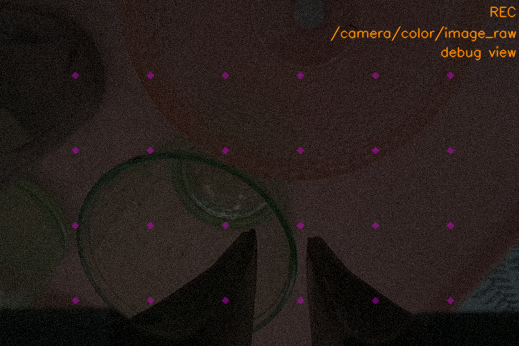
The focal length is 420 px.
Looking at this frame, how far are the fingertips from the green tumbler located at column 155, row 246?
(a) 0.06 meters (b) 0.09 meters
a

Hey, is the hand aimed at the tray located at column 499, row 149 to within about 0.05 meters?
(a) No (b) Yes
a

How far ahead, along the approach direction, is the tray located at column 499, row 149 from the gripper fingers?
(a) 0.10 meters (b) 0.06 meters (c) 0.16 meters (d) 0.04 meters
b

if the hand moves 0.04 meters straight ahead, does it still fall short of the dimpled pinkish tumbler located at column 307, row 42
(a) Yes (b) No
a

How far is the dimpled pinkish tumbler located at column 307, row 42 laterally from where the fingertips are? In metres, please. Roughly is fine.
0.01 meters to the right

